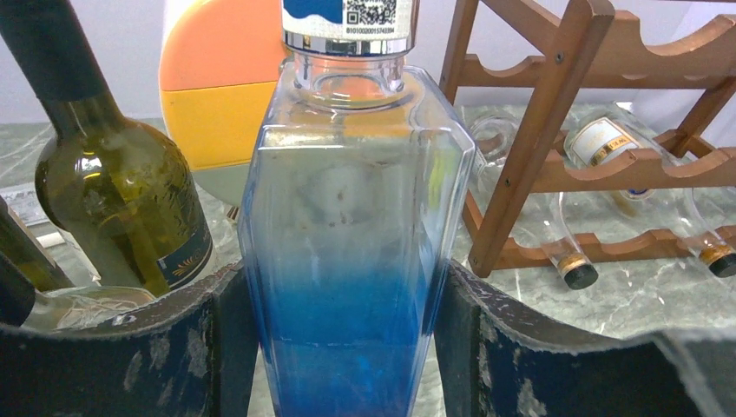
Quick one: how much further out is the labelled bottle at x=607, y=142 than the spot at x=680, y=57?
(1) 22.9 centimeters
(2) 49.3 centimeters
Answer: 1
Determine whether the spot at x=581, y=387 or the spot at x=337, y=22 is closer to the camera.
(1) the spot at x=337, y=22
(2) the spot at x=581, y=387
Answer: 2
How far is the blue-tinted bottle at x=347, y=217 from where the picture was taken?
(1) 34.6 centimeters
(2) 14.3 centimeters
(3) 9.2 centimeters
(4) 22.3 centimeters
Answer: 3
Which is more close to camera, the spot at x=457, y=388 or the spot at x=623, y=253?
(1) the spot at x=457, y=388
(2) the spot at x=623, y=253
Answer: 1
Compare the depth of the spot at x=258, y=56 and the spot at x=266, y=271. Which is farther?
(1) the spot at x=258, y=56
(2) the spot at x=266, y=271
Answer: 1
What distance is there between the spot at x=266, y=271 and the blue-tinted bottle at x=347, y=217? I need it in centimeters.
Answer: 2.8 centimeters.
